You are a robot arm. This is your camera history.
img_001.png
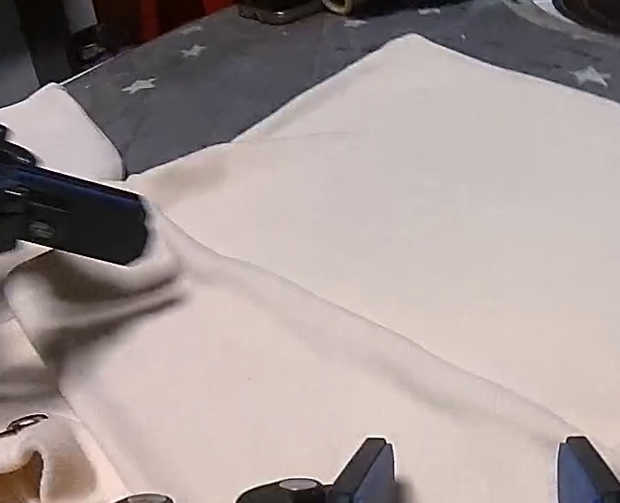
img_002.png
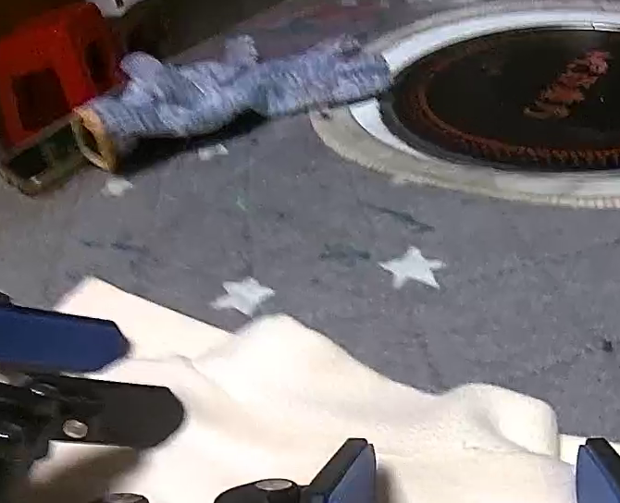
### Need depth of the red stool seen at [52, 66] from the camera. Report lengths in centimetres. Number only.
183.2

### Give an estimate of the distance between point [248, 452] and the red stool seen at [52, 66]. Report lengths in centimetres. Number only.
189.1

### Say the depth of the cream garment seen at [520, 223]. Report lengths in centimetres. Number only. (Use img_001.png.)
25.2

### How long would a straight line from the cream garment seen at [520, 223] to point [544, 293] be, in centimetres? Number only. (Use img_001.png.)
4.2

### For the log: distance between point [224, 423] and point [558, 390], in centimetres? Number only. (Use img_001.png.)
9.7

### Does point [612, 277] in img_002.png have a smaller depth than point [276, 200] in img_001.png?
yep

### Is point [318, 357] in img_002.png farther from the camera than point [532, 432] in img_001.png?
yep

